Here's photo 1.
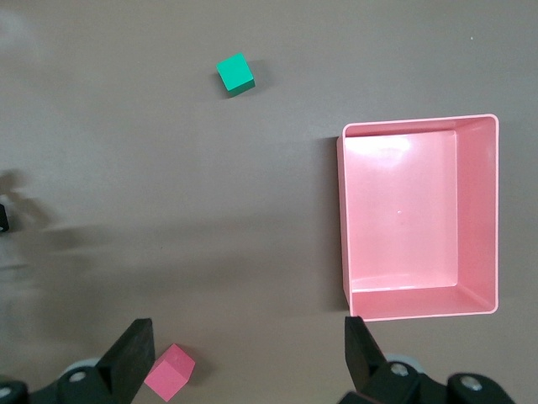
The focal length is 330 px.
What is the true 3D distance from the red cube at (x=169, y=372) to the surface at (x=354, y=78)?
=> 0.635 meters
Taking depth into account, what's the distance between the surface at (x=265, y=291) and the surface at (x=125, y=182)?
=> 0.342 meters
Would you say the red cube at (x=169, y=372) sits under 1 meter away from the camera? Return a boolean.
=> true
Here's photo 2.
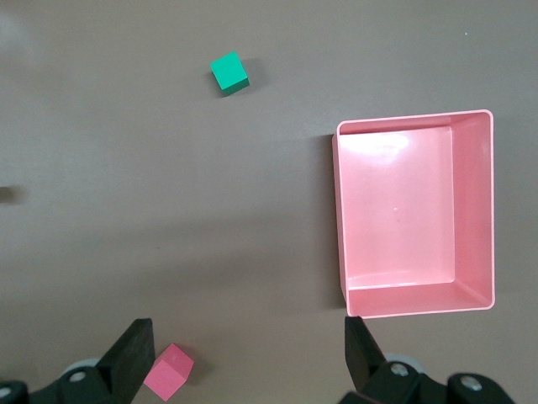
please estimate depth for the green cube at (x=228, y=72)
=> 0.548 meters
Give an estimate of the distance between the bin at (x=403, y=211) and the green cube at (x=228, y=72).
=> 0.404 meters
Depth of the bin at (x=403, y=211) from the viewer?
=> 0.614 meters
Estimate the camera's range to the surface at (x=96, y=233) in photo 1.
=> 0.627 meters
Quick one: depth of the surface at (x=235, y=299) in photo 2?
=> 0.638 meters
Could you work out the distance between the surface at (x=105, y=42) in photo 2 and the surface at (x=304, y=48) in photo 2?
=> 0.364 meters
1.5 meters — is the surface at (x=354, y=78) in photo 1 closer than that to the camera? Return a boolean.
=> true
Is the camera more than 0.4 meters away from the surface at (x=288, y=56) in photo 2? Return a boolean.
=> true
